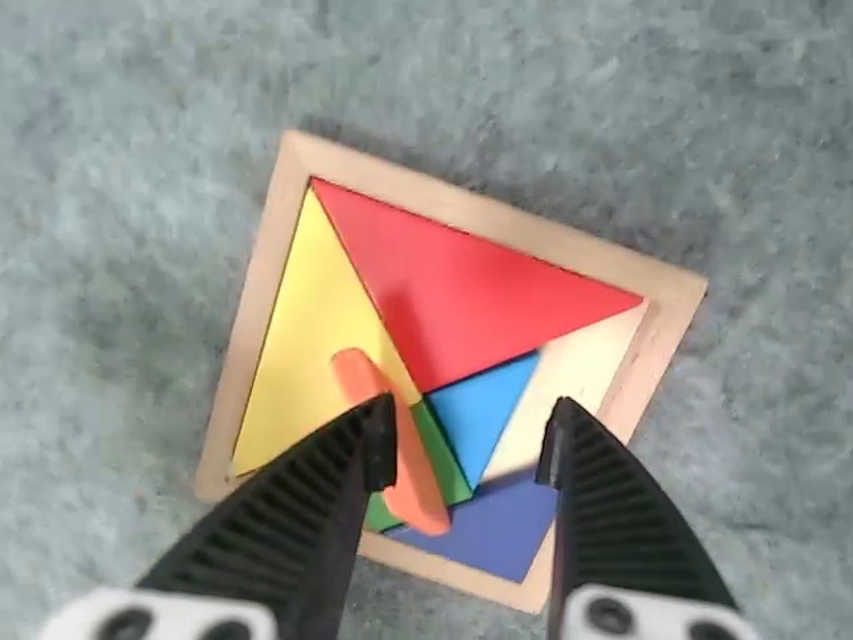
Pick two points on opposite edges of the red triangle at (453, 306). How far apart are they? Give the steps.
Physical size ~ 4.7 cm
Endpoints: (423, 391), (478, 237)
Size in pixels = sqrt((478 - 423)**2 + (391 - 237)**2) = 164 px
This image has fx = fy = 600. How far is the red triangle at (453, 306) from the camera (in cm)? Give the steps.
Depth = focal length * physical size / size in pixels = 600 * 4.7 / 164 = 17.2 cm
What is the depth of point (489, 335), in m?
0.17
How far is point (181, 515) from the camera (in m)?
0.21
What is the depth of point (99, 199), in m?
0.18
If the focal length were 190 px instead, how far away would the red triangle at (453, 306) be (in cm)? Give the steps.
Depth = focal length * physical size / size in pixels = 190 * 4.7 / 164 = 5.4 cm
